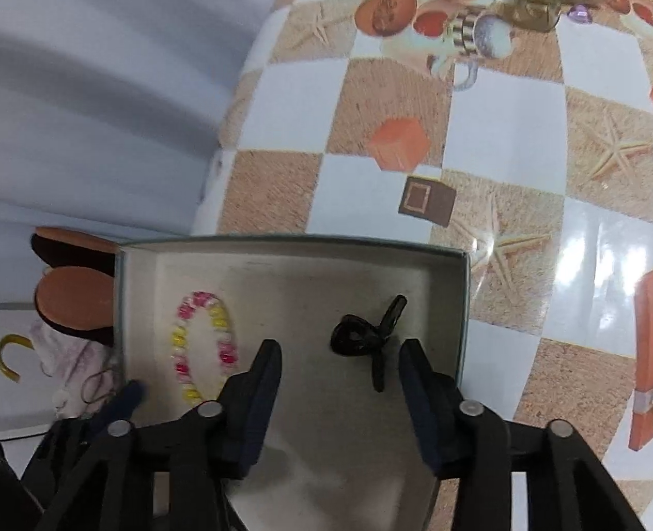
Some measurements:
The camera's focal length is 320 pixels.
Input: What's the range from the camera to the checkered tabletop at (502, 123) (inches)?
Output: About 5.0 in.
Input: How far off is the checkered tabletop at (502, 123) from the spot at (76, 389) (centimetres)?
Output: Best guess: 64.4 cm.
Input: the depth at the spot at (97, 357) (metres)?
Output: Close to 0.434 m.
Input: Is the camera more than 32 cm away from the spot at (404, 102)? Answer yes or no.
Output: No.
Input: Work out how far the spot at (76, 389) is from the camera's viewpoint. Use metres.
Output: Somewhere near 0.389 m.
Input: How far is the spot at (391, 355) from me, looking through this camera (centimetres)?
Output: The spot at (391, 355) sits about 14.0 cm away.
